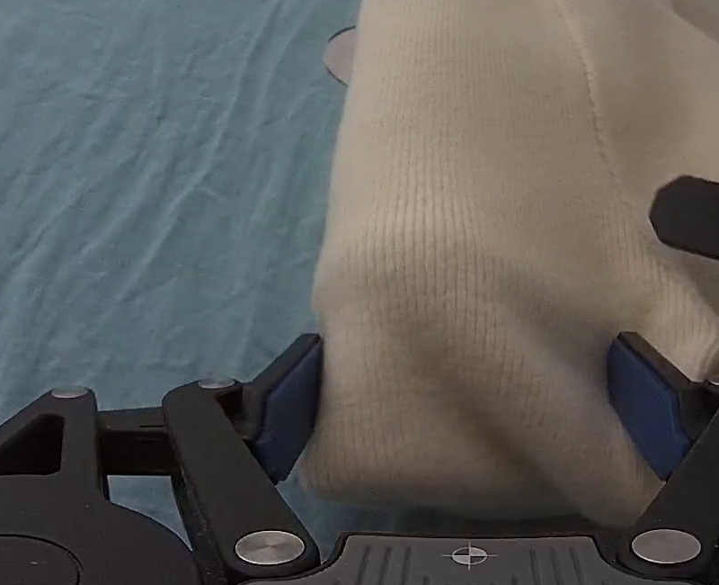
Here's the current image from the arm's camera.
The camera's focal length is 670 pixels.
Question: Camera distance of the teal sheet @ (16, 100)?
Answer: 0.193 m

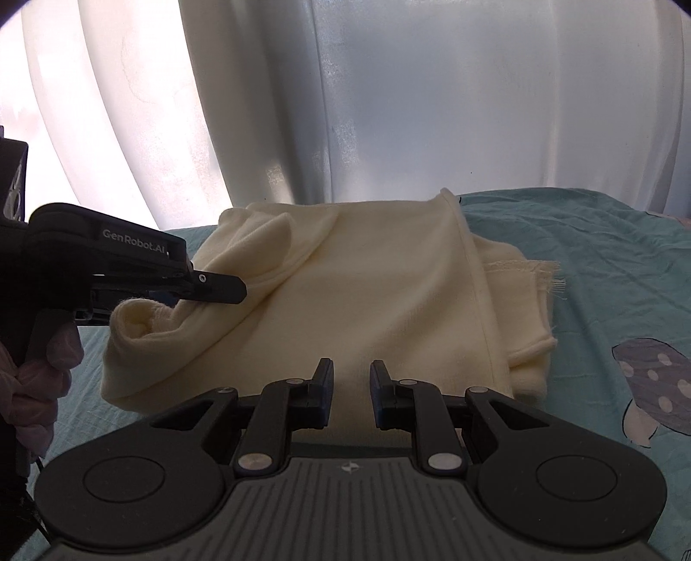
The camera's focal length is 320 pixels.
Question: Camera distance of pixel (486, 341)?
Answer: 0.167 m

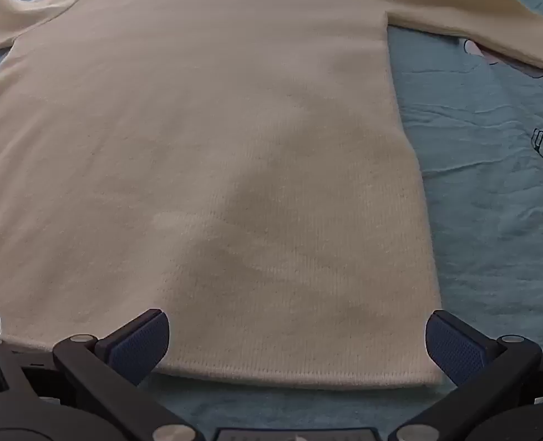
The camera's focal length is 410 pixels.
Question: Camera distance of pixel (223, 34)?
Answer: 0.326 m

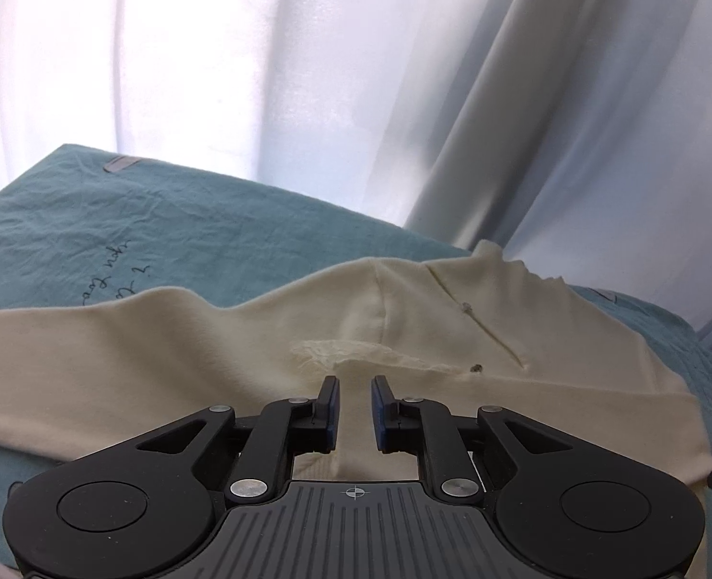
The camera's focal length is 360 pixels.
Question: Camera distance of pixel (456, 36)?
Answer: 0.264 m

